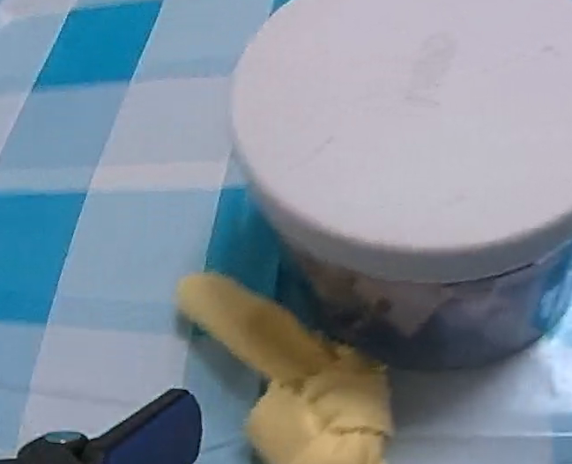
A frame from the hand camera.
> What is the depth value of the point at 129,221? Reply in plain English.
About 23.5 cm from the camera.
> What's the range from the camera to the point at 247,128? Reply in plain English.
Estimated at 15.1 cm.
> Check whether the distance from the camera to the point at 6,317 is below 60 cm. Yes or no?
yes
